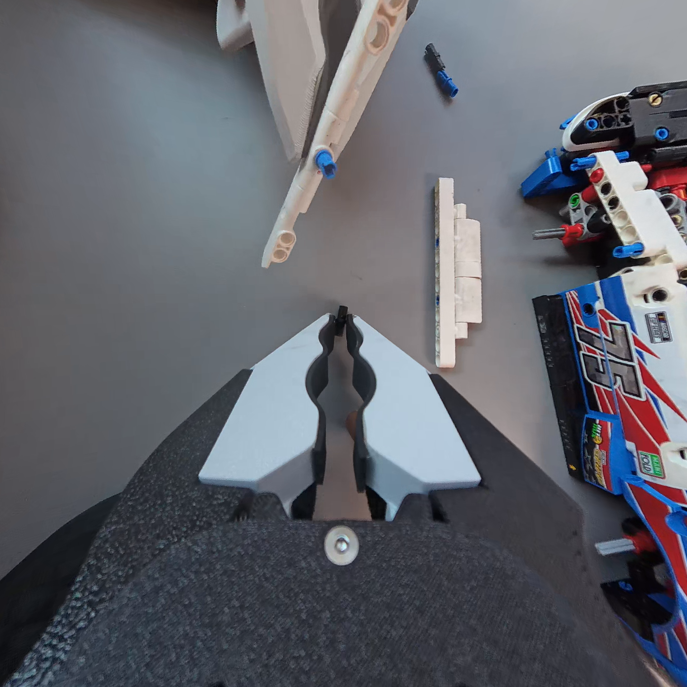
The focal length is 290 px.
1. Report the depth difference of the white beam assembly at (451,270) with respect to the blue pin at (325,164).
Approximately 6.3 cm
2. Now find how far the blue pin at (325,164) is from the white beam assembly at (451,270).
Approximately 9.0 cm
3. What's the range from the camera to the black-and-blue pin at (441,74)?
Approximately 16.2 cm
